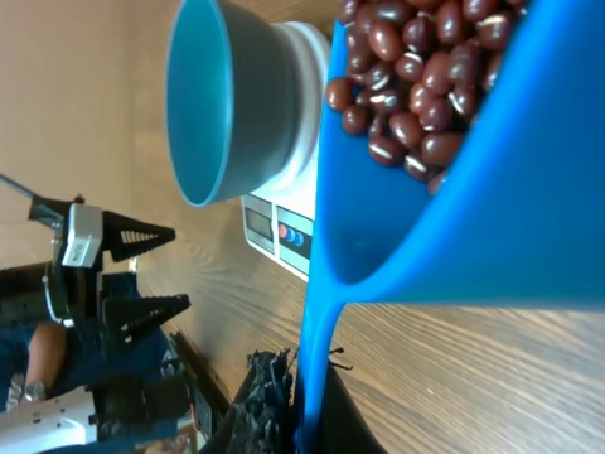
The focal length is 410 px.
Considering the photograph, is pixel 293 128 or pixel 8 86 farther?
pixel 8 86

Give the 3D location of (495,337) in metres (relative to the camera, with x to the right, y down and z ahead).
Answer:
(0.110, 0.063, 0.231)

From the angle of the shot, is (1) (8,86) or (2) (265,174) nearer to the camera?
(2) (265,174)

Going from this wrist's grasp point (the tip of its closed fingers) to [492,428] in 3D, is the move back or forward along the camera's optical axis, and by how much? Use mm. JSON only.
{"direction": "forward", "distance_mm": 142}

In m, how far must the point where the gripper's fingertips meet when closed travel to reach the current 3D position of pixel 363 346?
0.249

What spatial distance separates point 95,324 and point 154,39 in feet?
2.088

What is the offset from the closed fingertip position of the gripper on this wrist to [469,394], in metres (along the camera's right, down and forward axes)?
(0.102, 0.068, 0.154)

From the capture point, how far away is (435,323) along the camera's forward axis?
0.875 ft

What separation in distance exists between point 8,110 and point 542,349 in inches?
42.82

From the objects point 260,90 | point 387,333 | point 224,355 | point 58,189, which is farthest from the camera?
point 58,189

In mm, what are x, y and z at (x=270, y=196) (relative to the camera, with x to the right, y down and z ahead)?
(-31, -30, 396)

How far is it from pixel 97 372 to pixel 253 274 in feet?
2.975

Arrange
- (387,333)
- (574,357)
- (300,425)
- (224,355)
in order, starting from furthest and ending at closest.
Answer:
(224,355)
(387,333)
(574,357)
(300,425)

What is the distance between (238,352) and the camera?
21.68 inches

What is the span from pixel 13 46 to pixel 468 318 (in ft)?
3.470

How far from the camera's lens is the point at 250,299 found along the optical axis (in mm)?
508

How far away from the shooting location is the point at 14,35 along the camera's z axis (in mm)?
872

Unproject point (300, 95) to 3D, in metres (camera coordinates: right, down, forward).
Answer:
(-0.001, -0.100, 0.311)

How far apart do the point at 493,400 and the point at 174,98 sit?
365mm

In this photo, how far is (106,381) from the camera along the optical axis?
23.35 inches

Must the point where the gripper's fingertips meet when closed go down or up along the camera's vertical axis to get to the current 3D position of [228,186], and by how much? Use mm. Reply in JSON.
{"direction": "up", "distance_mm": 65}

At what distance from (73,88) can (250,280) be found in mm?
759

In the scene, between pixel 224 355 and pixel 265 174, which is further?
pixel 224 355

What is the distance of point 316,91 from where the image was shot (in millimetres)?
310

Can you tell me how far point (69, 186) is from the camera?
99.8cm

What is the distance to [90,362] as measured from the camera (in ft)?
3.776

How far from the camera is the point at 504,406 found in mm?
229
